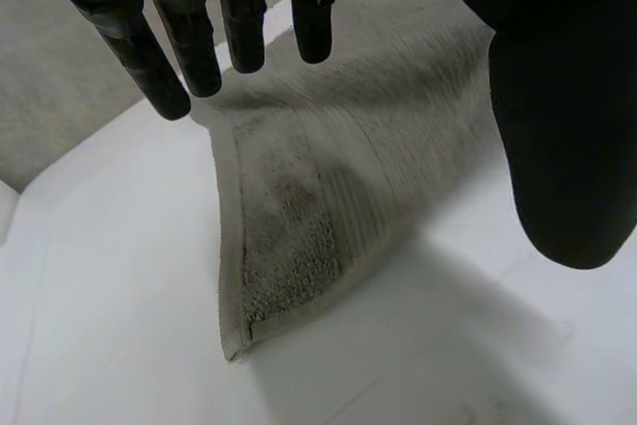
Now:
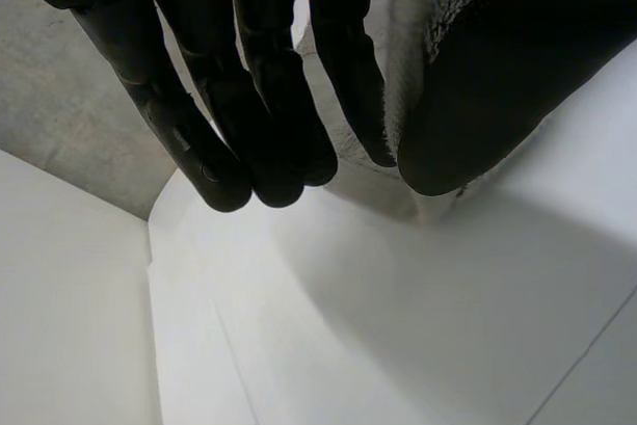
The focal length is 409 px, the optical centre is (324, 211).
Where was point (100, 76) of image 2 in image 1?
[8, 36]
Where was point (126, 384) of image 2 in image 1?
out of view
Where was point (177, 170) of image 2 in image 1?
[70, 153]
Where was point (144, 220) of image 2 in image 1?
[17, 192]
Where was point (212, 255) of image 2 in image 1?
[57, 264]
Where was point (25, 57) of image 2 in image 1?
out of view
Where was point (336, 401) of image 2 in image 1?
out of view
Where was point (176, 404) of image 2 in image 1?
out of view
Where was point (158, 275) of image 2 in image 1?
[2, 262]
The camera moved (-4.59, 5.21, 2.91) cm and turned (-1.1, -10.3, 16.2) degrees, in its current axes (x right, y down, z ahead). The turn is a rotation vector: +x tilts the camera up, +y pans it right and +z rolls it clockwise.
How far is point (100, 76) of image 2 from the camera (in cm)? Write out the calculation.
Same point in image 1: (8, 36)
Lens distortion: small
Corrected for the turn = (8, 36) rotated by (1.1, 10.3, -16.2) degrees = (78, 123)
Shift in y = 123 - 76 = 47 px
Pixels from centre = 123 - 211 = -88 px
Depth = (focal length * move down - pixels from centre * move ahead) / shift = (409 * 5.21 - (-88) * 2.91) / 47 = (2130.89 - (-256.08)) / 47 = 2386.97 / 47 = 50.8 cm
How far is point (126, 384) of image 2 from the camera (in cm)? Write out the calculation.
Same point in image 1: out of view, so can't triangulate
Estimated depth ≈ 29.4 cm
